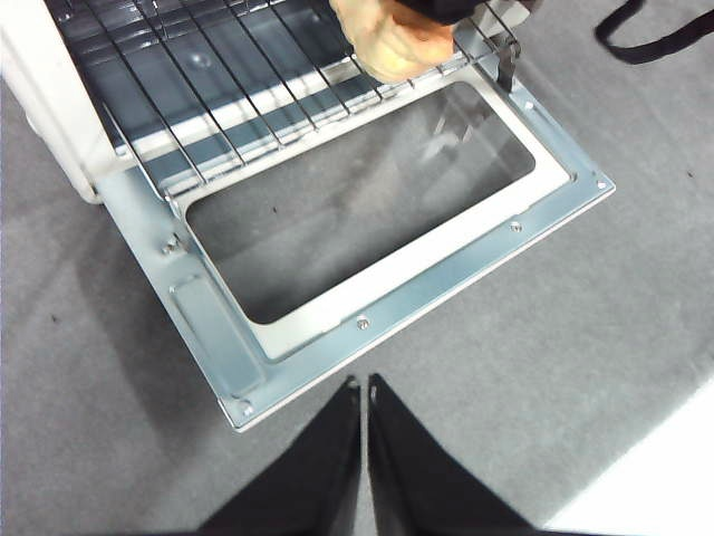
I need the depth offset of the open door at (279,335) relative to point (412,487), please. 20.2 centimeters
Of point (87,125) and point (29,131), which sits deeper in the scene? point (29,131)
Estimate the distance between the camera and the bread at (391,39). 28.7 centimeters
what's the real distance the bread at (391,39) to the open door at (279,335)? 17.7 centimeters
